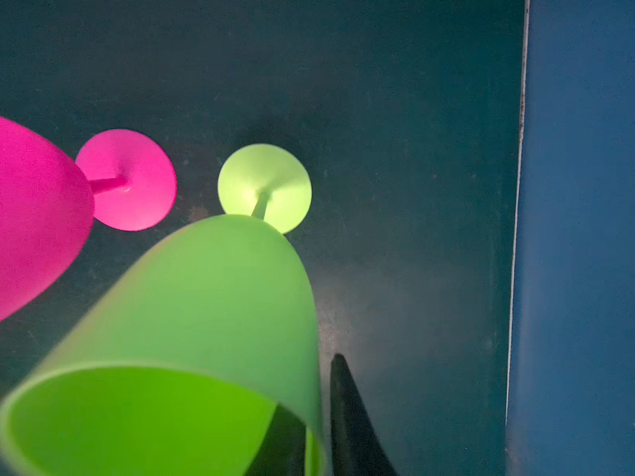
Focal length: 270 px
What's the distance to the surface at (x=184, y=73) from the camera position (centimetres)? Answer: about 19.8 centimetres
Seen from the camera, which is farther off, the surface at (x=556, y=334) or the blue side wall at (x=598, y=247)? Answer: the surface at (x=556, y=334)
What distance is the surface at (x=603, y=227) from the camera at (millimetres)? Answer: about 244 millimetres
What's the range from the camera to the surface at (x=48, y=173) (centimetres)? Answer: about 9.7 centimetres
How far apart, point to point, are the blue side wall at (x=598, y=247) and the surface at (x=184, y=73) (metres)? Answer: about 0.385 metres
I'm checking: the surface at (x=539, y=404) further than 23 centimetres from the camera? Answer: yes
